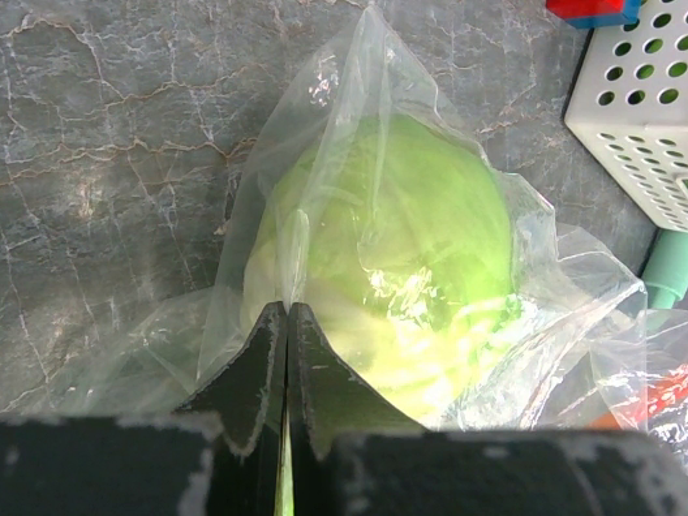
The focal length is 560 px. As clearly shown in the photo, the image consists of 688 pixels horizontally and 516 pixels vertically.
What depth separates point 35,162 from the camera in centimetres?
15.0

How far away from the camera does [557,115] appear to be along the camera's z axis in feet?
1.101

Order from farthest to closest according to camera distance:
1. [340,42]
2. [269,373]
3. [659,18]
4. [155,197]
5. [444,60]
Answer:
[659,18], [444,60], [340,42], [155,197], [269,373]

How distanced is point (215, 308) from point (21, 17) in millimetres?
107

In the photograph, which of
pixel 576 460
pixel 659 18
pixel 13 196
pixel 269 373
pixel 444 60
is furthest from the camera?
pixel 659 18

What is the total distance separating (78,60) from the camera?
0.500 feet

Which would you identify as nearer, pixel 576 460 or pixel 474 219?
pixel 576 460

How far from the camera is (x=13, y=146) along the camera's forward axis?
5.73 inches

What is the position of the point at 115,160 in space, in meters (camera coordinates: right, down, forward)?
(-0.070, -0.030, 0.166)

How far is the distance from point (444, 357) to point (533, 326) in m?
0.040

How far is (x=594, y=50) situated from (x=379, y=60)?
17.4cm

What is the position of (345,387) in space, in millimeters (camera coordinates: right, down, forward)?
(0, 21, 91)

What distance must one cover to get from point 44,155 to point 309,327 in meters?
0.093

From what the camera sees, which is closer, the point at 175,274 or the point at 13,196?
the point at 13,196

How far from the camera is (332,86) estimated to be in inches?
8.39

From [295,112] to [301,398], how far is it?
0.143 m

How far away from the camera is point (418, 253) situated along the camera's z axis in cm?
15.4

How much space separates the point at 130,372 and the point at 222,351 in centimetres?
3.2

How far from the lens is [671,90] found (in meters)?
0.297

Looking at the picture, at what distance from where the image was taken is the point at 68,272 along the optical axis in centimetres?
16.3

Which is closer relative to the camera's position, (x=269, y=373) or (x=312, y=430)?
(x=312, y=430)

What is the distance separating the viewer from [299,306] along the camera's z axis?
141 millimetres

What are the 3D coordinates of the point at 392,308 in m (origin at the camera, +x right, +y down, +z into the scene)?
(0.013, 0.013, 0.152)
